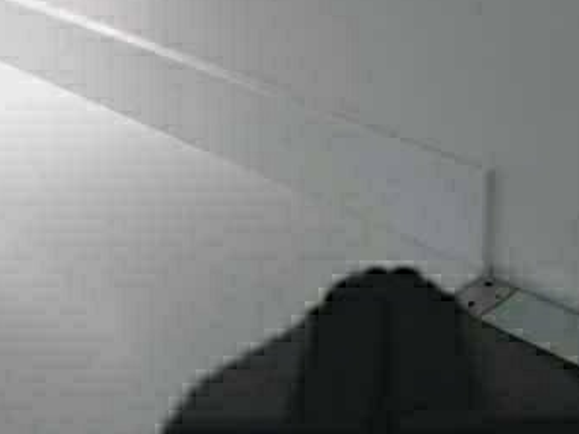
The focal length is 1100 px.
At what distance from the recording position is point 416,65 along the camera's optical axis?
2.912 feet

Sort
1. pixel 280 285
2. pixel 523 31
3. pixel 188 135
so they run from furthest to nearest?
pixel 188 135
pixel 280 285
pixel 523 31

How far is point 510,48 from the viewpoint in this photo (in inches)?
31.96

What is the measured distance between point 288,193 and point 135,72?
0.236 metres

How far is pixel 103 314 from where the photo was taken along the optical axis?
0.900 meters

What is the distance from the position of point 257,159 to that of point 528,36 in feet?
1.177

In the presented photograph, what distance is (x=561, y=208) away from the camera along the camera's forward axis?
2.752ft

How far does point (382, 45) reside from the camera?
906 mm

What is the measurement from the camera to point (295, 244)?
0.972 m

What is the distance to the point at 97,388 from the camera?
0.817 metres

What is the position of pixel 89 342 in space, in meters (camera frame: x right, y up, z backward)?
(-0.152, -0.097, -0.867)

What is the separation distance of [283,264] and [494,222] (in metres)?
0.184

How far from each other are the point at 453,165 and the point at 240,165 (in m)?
0.273

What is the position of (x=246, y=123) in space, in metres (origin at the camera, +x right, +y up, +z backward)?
(-0.041, 0.090, -1.071)

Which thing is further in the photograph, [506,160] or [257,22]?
[257,22]

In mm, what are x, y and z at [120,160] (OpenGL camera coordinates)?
(-168, 56, -1130)

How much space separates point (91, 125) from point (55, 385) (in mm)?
444

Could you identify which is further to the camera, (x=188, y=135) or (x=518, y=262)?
(x=188, y=135)

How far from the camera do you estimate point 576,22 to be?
760 millimetres

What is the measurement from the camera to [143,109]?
1190 mm

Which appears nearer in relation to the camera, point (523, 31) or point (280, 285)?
point (523, 31)

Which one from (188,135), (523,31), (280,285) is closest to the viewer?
(523,31)

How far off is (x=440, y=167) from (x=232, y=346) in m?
0.227
